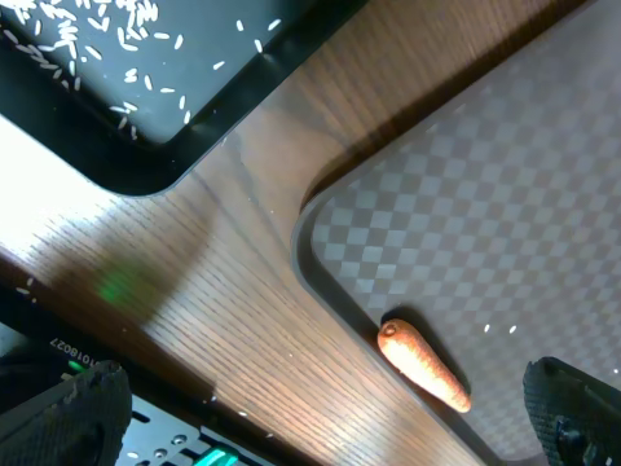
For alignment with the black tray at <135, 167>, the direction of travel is left.
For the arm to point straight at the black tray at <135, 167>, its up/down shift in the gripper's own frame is 0.5 in up.
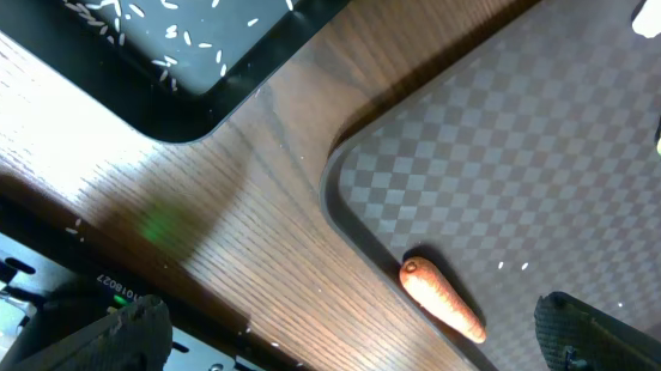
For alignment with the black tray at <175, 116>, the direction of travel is left.
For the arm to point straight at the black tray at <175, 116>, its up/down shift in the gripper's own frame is 0.5 in up.
